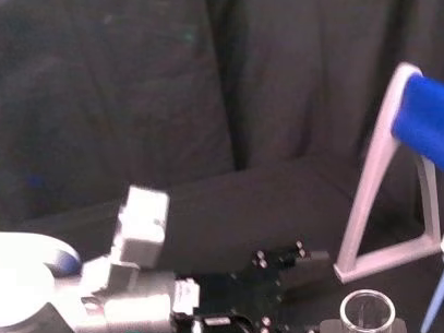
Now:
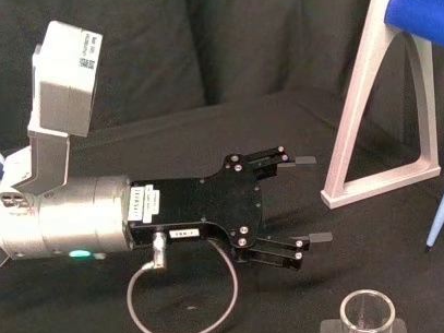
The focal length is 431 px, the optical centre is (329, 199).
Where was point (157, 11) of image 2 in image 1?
[197, 94]
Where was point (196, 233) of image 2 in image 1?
[227, 321]
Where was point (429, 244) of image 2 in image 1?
[422, 332]
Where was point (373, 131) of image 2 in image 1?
[386, 203]
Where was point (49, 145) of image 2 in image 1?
[123, 270]
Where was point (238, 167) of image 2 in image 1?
[263, 263]
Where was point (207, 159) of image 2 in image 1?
[236, 232]
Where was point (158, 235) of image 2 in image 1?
[197, 323]
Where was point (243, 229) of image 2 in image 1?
[265, 320]
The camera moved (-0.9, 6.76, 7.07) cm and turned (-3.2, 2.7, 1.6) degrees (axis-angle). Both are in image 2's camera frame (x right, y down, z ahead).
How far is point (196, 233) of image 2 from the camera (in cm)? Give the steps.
Same point in image 1: (227, 321)
Lens distortion: small
Corrected for the turn = (227, 321) rotated by (3.2, -2.7, -1.6) degrees = (210, 300)
Shift in y = 300 − 233 = 67 px
Pixels from centre = 300 − 199 = 101 px
Depth = (focal length × move down − pixels from centre × move ahead) ÷ shift = (431 × 6.76 − 101 × 7.07) ÷ 67 = (2913.56 − 714.07) ÷ 67 = 2199.49 ÷ 67 = 32.8 cm
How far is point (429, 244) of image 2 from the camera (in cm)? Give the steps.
Same point in image 1: (422, 332)
Lens distortion: small
Corrected for the turn = (422, 332) rotated by (3.2, -2.7, -1.6) degrees = (403, 303)
Shift in y = 303 − 244 = 59 px
Pixels from centre = 303 − 199 = 104 px
Depth = (focal length × move down − pixels from centre × move ahead) ÷ shift = (431 × 6.76 − 104 × 7.07) ÷ 59 = (2913.56 − 735.28) ÷ 59 = 2178.28 ÷ 59 = 36.9 cm
